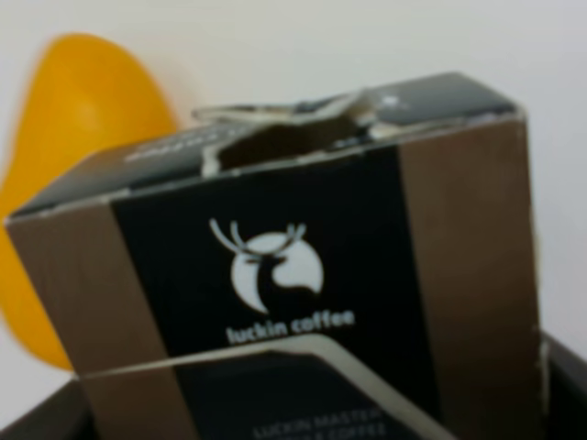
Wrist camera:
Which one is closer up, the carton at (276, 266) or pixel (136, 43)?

The carton at (276, 266)

